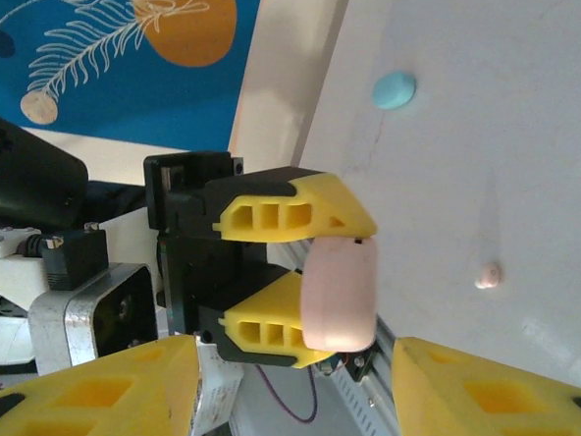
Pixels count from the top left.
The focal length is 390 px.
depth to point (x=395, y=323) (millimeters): 475
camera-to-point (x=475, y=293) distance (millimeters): 377
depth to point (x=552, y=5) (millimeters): 328
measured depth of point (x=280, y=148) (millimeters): 770
